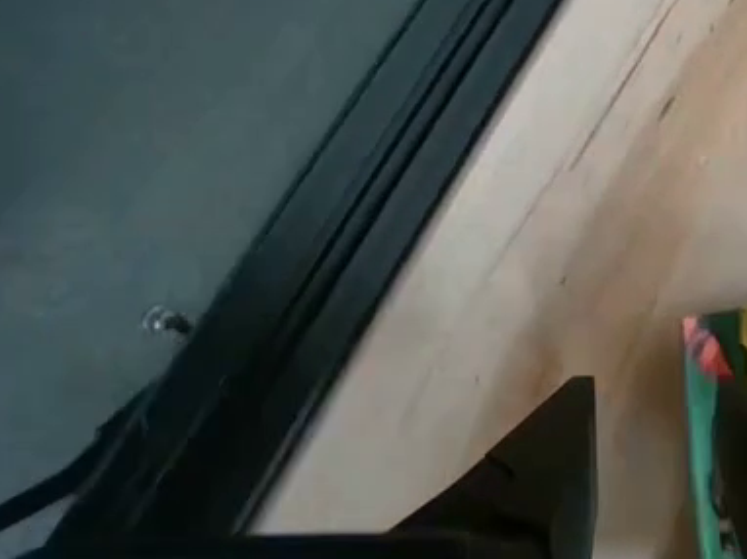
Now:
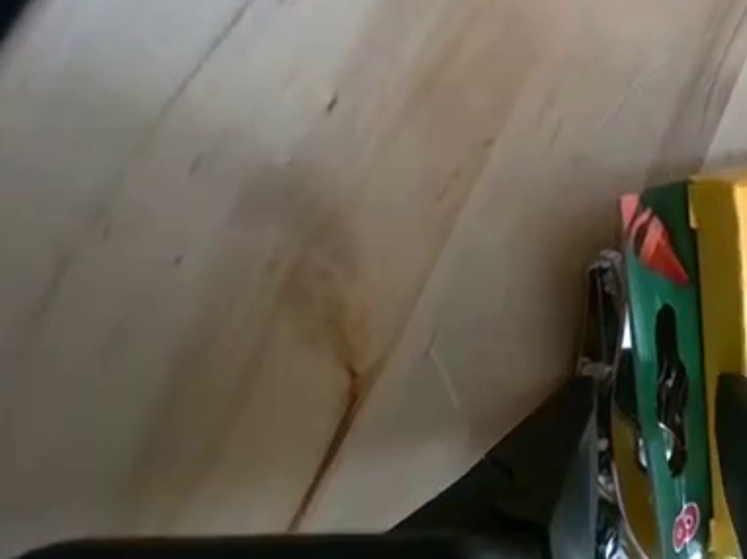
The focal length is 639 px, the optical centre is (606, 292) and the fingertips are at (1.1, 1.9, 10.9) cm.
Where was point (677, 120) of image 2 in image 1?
out of view
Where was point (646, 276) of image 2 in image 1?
[703, 383]
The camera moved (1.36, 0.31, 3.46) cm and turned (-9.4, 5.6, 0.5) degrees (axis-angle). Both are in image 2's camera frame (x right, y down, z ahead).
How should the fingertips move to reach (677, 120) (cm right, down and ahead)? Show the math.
Match in image 1: out of view, so can't triangulate
Estimated depth ≈ 12.4 cm
Right of the camera = (x − centre x) × depth / focal length = (677 − 606) × 12.4 / 639 = 1.4 cm
Down from the camera = (y − centre y) × depth / focal length = (120 − 292) × 12.4 / 639 = -3.3 cm
From the fingertips = (right, down, depth) − fingertips = (1.4, -3.3, 12.4) − (1.1, 1.9, 10.9) = (0.3, -5.2, 1.5) cm
Between the fingers? no
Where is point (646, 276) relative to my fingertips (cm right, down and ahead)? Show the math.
Match in image 1: (703, 383)
Lens distortion: small
With the camera's turn undone = (703, 383) rotated by (9.4, -5.6, -0.5) degrees = (639, 277)
Disparity in x = 639 − 646 = -7 px, too small to triangulate
Estimated depth ≈ 9.7 cm
Right of the camera = (x − centre x) × depth / focal length = (646 − 606) × 9.7 / 639 = 0.6 cm
Down from the camera = (y − centre y) × depth / focal length = (276 − 292) × 9.7 / 639 = -0.2 cm
From the fingertips = (right, down, depth) − fingertips = (0.6, -0.2, 9.7) − (1.1, 1.9, 10.9) = (-0.5, -2.1, -1.2) cm
Between the fingers? no
